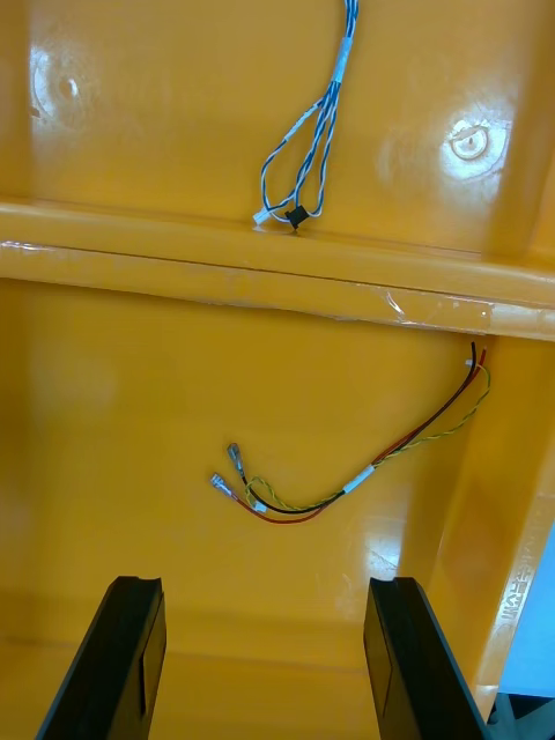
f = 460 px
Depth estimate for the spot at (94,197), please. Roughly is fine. 25 centimetres
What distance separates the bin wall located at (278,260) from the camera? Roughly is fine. 19 centimetres
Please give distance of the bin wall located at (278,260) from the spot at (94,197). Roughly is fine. 12 centimetres
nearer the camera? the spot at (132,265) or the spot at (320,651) the spot at (132,265)
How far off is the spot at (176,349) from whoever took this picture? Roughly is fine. 27 centimetres
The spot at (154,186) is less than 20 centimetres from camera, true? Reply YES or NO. NO
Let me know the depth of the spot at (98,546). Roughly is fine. 31 centimetres
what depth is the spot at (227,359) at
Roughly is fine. 27 centimetres
